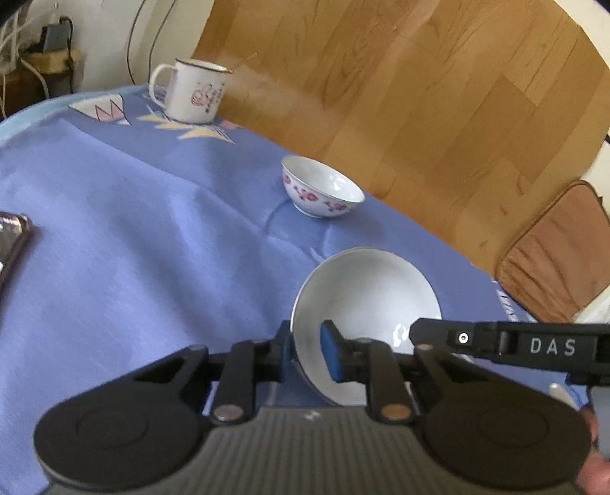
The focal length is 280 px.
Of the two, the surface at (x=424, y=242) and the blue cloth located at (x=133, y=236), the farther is the surface at (x=424, y=242).
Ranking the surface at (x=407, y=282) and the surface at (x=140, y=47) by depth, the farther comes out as the surface at (x=140, y=47).
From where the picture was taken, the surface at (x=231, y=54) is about 15.3 in away.
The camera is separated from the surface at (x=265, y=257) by 8.2 in.
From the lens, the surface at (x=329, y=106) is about 16.5 in away.
